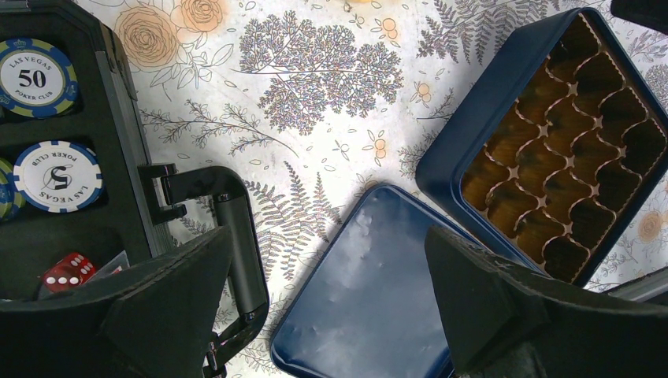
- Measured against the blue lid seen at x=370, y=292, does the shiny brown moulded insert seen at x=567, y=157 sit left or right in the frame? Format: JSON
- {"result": "right"}
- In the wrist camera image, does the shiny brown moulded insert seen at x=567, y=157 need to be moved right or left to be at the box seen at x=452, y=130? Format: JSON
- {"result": "left"}
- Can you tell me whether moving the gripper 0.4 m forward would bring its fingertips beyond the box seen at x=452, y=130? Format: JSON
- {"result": true}
